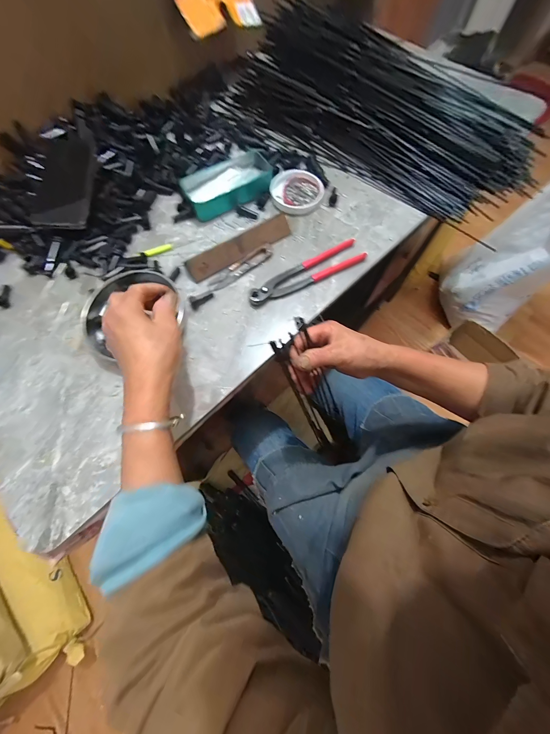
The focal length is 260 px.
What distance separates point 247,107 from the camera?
56.4cm

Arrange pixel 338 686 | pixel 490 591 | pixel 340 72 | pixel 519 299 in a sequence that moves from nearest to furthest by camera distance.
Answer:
pixel 338 686
pixel 490 591
pixel 340 72
pixel 519 299

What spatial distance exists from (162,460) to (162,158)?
22.37 inches

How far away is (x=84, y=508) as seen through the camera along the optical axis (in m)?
0.31

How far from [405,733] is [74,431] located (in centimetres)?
39.9

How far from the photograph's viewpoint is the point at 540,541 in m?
0.15

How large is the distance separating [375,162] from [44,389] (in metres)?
0.67

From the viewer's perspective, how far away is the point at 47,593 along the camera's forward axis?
2.849ft

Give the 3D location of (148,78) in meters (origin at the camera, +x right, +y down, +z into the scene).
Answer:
(-0.285, -0.647, 0.591)

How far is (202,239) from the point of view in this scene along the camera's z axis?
45.0cm

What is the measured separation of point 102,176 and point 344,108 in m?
0.47

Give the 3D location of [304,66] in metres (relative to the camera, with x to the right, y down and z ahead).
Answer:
(0.057, -0.585, 0.514)

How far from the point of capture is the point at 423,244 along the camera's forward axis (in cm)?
108.9

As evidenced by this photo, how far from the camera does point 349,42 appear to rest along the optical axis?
48.8 centimetres

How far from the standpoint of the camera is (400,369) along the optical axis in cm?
33.4

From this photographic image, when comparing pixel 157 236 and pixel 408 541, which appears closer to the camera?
pixel 408 541

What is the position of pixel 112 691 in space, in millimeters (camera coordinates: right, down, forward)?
(-110, 219, 178)

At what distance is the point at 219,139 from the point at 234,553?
1.09m

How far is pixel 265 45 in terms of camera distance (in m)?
0.55

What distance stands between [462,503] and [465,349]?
1170mm

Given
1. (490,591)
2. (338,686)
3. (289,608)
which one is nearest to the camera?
(338,686)

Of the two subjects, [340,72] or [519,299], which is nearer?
[340,72]

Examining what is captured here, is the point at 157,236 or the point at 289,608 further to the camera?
the point at 289,608
